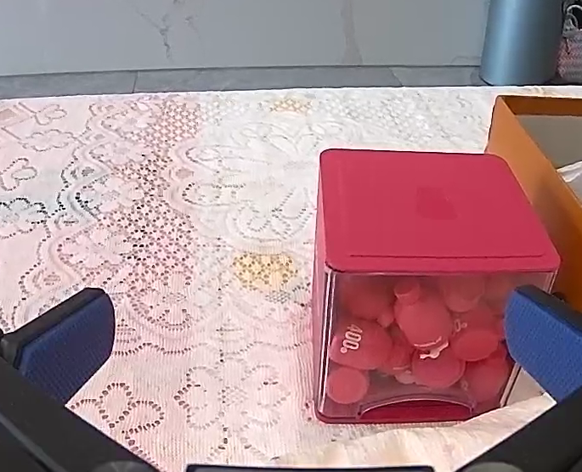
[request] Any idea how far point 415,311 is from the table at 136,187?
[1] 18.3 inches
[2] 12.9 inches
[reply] [2]
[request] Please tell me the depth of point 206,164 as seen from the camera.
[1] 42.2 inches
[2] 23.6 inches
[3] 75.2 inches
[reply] [2]
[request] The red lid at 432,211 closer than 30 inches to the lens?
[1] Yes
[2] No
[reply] [1]
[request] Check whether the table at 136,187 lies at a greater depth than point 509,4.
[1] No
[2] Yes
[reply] [1]
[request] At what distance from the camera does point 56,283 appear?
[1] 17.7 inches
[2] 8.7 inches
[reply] [1]
